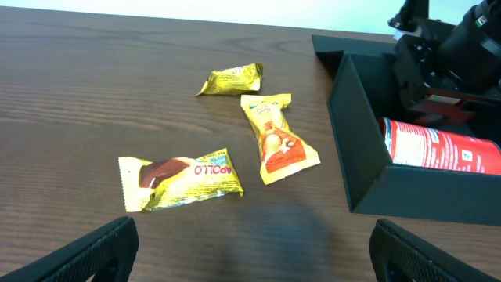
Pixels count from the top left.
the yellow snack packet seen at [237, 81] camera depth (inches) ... 14.1
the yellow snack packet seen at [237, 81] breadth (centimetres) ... 3.7
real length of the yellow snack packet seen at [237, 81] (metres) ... 0.086
